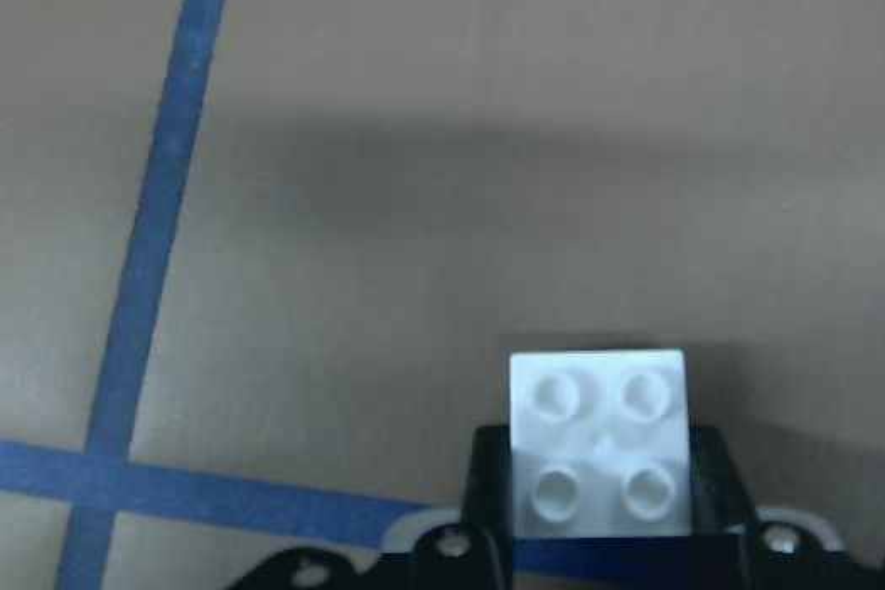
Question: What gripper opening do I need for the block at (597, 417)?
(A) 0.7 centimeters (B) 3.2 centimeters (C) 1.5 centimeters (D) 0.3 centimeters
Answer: (B) 3.2 centimeters

